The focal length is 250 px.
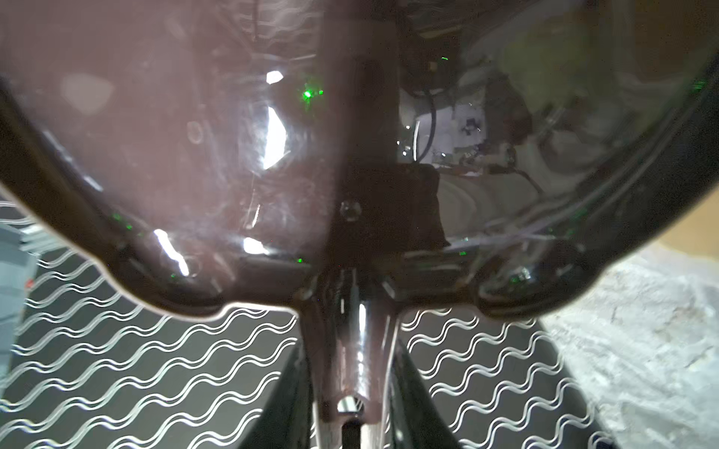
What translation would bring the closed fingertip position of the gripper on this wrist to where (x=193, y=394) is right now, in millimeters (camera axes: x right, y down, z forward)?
(-280, 245, 345)

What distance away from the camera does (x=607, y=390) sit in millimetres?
383

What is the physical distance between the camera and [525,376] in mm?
487

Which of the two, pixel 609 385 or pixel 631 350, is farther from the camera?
pixel 609 385

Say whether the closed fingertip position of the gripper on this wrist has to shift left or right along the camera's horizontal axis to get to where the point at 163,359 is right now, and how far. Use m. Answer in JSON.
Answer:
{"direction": "left", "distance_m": 0.348}

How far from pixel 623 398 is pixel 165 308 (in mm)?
577

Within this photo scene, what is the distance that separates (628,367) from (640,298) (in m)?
0.11

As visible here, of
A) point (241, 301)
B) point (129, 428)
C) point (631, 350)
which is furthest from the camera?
point (129, 428)

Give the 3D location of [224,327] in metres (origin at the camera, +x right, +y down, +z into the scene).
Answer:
(-0.254, 0.209, 0.490)

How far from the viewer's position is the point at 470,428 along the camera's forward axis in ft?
1.46

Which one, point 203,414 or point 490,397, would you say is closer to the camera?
point 203,414

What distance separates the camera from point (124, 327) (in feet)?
1.57

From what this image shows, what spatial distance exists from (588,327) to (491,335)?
168 millimetres

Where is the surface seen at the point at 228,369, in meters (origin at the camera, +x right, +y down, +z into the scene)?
(-0.230, 0.268, 0.459)

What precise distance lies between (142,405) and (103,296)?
0.721ft

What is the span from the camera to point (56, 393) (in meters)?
0.43

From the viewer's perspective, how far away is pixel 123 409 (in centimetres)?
42.3

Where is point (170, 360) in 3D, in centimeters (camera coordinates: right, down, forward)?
(-33.5, 25.2, 45.9)

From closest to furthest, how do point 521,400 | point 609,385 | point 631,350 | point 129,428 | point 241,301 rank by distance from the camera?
point 241,301 < point 631,350 < point 609,385 < point 129,428 < point 521,400

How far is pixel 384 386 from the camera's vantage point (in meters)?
0.06

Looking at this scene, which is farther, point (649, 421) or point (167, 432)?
point (167, 432)

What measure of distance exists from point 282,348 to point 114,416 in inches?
10.94

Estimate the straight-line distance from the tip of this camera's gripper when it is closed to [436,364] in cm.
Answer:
48.1

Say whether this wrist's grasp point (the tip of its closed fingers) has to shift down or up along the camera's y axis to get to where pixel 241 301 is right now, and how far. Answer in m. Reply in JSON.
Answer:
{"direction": "up", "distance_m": 0.030}

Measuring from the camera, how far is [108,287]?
512mm

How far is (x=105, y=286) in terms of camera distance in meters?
0.51

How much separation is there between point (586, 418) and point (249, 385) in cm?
61.5
